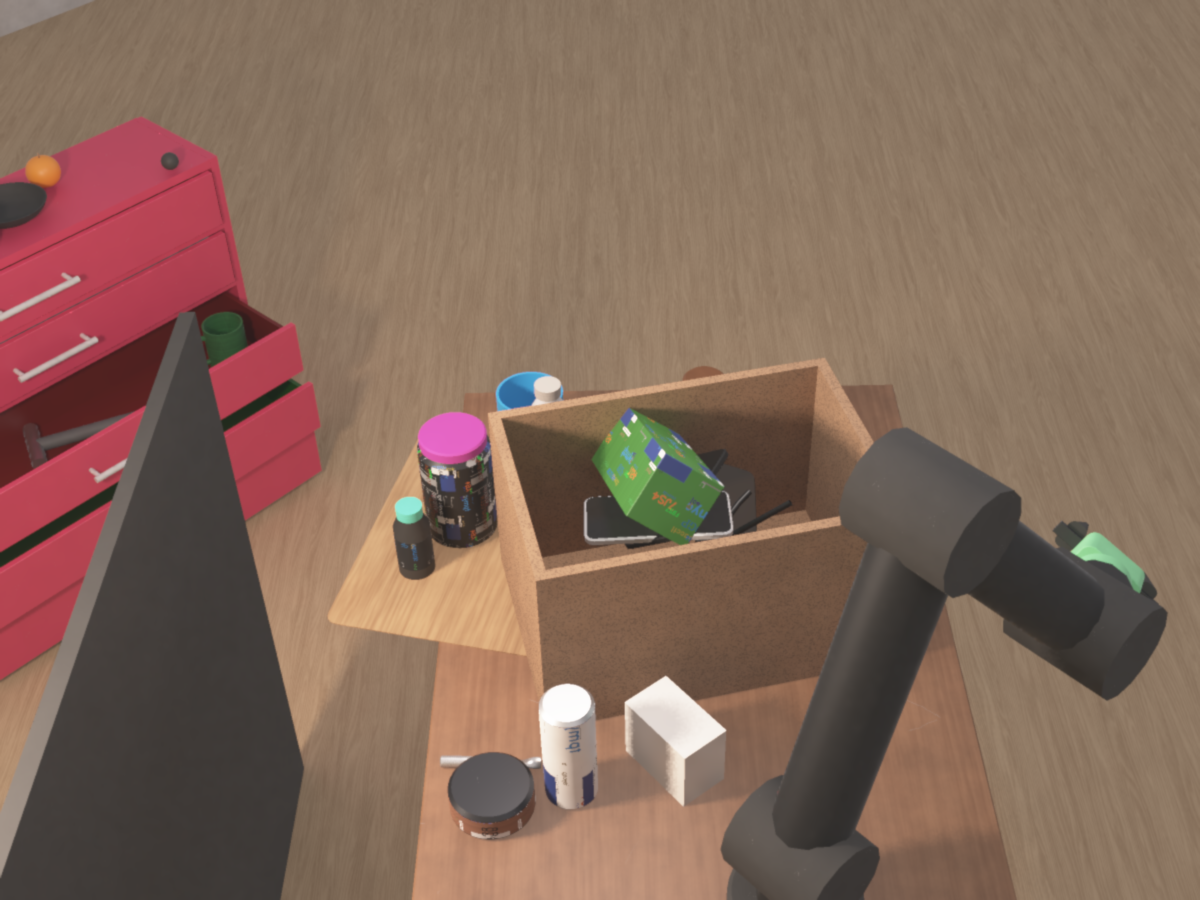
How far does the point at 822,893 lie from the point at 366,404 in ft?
7.126

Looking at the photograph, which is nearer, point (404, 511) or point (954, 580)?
point (954, 580)

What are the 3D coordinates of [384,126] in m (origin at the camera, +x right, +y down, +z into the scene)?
(-0.599, -0.899, 4.231)

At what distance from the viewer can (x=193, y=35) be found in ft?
15.420

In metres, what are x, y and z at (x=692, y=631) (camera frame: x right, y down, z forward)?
(0.093, 0.183, 1.536)

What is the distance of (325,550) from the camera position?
116.04 inches

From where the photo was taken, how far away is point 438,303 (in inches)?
140.65

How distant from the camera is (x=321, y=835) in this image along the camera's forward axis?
244.7 centimetres

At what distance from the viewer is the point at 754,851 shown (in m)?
1.324

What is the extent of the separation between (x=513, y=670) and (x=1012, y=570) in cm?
62.2

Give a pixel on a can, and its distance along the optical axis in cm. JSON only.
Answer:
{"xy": [491, 795], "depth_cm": 147.9}

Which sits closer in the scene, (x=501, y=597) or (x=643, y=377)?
(x=501, y=597)

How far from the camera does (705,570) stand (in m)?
1.483

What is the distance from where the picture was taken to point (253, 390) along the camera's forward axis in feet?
9.353

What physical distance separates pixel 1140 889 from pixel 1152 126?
246.4cm

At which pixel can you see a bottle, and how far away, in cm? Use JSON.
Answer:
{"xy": [413, 540], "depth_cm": 171.2}

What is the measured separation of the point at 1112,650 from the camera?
128.3 cm

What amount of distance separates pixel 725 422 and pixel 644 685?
1.043ft
